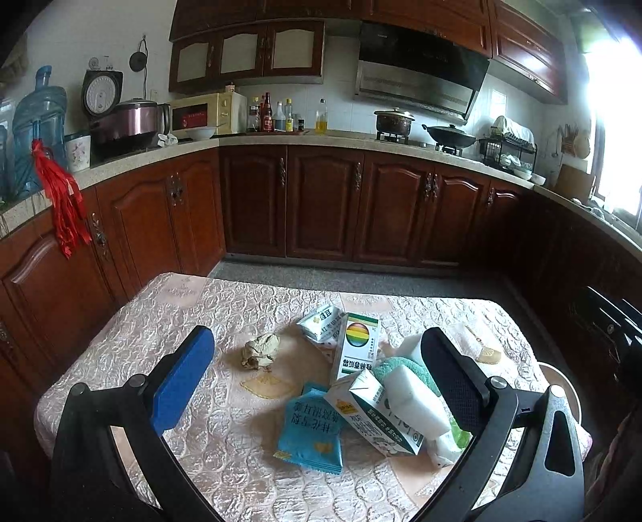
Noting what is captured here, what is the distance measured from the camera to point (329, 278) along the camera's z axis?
146.2 cm

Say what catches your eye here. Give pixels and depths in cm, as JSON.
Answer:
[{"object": "blue snack bag", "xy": [313, 428], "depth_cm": 22.7}, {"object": "white sponge block", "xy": [415, 402], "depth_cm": 18.8}, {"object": "table", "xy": [169, 321], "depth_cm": 37.4}, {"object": "crumpled brown paper ball", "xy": [260, 349], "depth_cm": 31.5}, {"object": "green-and-white carton", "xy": [371, 414], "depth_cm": 20.2}, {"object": "rainbow circle", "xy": [357, 334], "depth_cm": 31.5}]

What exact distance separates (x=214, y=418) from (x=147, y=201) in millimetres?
765

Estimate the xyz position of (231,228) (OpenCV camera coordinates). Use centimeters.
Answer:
(-51.9, -21.2, 141.2)

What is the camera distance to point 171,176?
808mm

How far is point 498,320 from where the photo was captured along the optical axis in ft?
1.395

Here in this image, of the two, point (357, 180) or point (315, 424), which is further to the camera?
point (357, 180)

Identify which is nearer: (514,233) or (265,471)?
(265,471)

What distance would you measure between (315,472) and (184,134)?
5.222ft

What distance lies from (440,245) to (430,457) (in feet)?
4.661

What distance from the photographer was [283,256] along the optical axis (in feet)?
4.908

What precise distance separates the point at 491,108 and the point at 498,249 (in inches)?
47.05

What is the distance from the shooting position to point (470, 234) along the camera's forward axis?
53.85 inches

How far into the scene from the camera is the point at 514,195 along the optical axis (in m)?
1.208

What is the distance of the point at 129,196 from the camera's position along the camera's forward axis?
0.595 meters

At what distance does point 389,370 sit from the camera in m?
0.252

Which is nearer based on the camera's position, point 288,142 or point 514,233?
point 288,142

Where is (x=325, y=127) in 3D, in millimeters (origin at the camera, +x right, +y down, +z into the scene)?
(46, -885, 1434)
